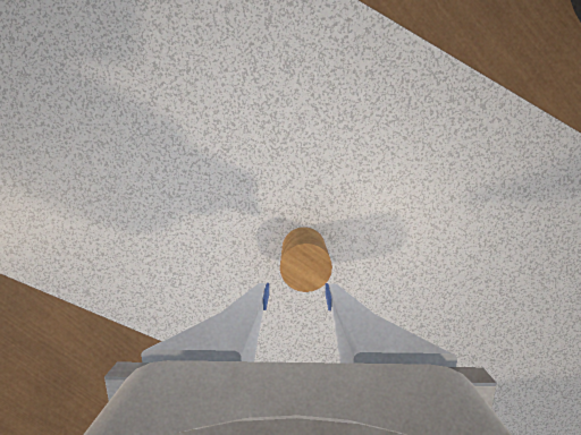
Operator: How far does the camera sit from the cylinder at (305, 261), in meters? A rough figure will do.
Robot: about 0.18 m
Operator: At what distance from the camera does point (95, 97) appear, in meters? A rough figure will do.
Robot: about 0.19 m
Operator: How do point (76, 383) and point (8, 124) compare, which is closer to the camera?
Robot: point (8, 124)
